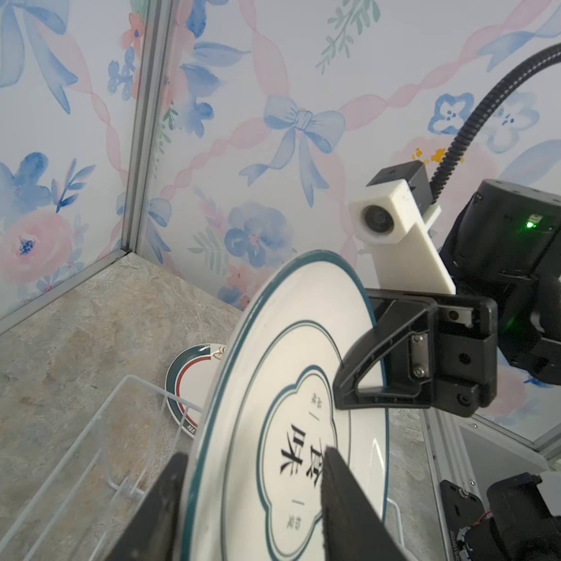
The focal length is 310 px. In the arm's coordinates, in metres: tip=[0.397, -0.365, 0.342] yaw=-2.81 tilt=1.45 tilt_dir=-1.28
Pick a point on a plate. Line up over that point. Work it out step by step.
Plate: at (252, 511)
Going straight down, the gripper lands at: (245, 472)
Gap right in the image ≈ 0.008 m
Gap up in the image ≈ -0.003 m
Image right, in the arm's axes = (cos(yaw), sin(yaw)) = (cos(-2.81), sin(-2.81)) = (-0.946, -0.326)
Image up, in the arm's axes = (-sin(yaw), cos(yaw)) = (0.326, -0.946)
Move = gap right × image right + gap up × image up = 0.008 × (-0.946, -0.326) + (-0.003) × (0.326, -0.946) = (-0.009, 0.000) m
New position = tip + move = (0.397, -0.365) + (-0.009, 0.000) = (0.388, -0.365) m
Length of the move = √((-0.009)² + 0.000²) = 0.009 m
Lined up before moving (within 0.02 m)? 0.009 < 0.02, so yes
